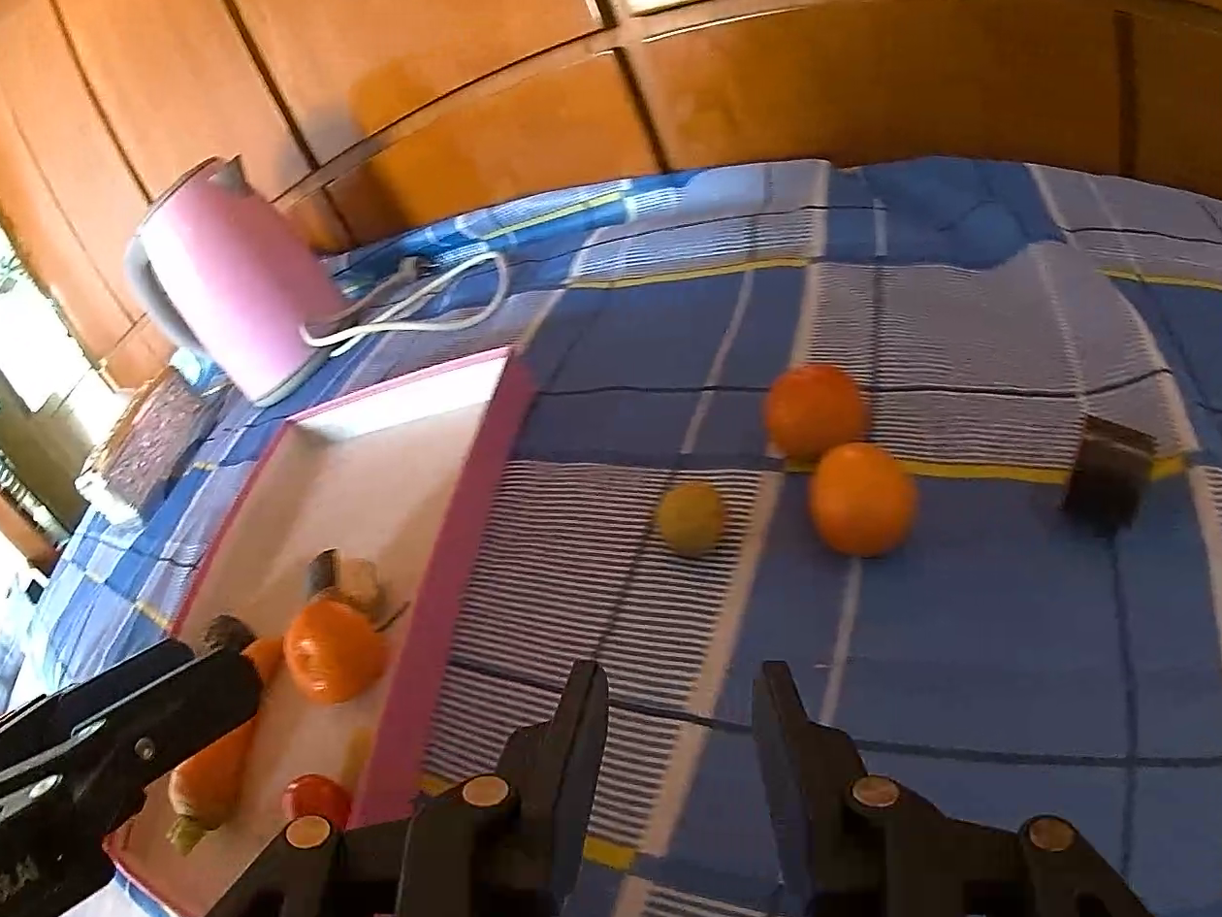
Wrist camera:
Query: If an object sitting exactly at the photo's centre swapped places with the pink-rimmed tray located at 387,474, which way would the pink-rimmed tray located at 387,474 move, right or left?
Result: right
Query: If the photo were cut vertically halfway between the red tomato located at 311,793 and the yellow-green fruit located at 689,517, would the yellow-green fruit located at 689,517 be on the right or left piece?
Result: right
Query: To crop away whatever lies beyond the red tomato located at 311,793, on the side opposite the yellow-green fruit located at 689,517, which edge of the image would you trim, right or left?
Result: left
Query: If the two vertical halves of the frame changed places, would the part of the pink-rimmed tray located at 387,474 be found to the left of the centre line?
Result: no
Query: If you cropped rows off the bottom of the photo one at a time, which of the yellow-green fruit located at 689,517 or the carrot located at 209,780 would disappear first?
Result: the carrot
